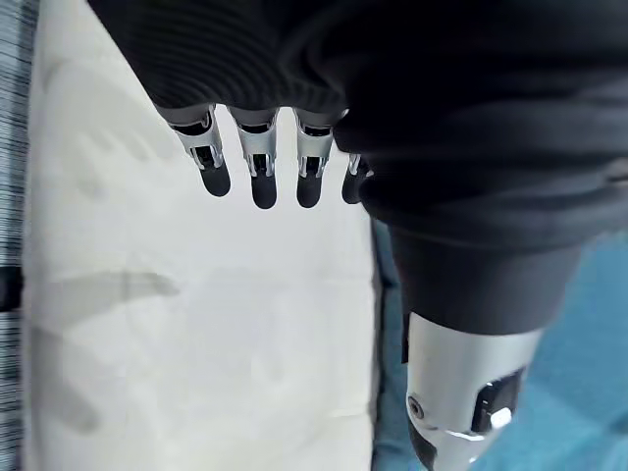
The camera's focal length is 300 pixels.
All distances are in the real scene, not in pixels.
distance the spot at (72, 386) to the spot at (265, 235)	184 millimeters
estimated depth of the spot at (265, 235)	301 millimeters
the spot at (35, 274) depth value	230 millimeters
